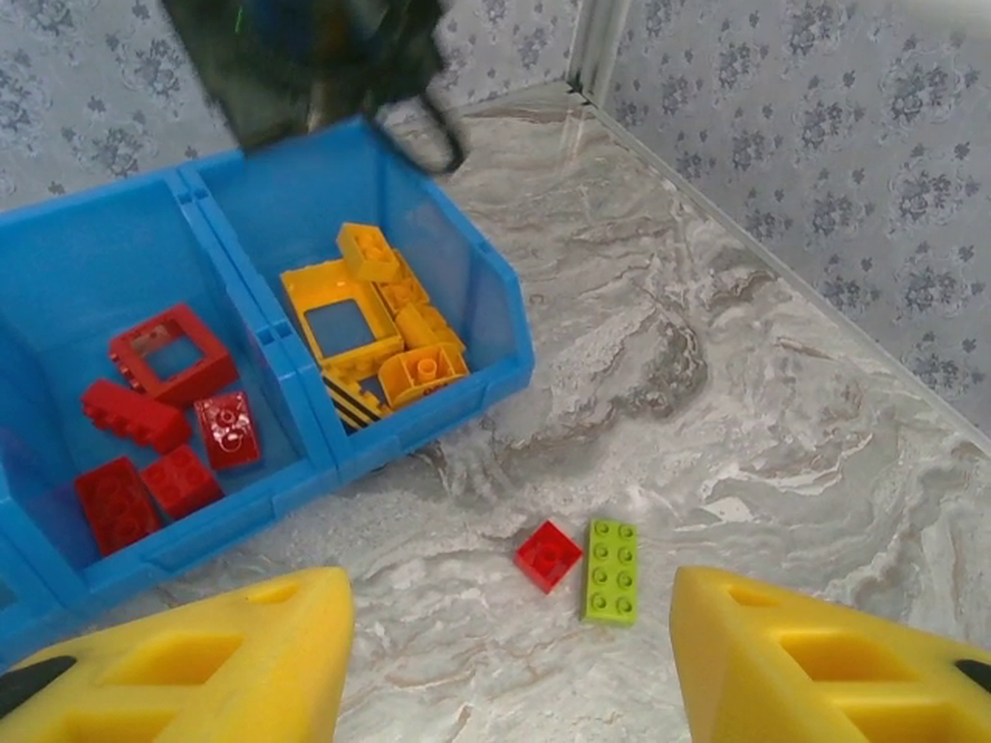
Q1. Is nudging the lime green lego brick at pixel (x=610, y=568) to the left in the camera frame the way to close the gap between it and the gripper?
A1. yes

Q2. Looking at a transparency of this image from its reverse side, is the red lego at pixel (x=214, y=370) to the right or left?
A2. right

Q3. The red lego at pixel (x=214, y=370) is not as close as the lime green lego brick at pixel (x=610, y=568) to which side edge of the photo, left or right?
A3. right

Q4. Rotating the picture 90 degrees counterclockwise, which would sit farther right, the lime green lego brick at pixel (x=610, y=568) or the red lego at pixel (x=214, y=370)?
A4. the lime green lego brick

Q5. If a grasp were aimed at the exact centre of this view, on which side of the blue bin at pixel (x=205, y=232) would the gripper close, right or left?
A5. right

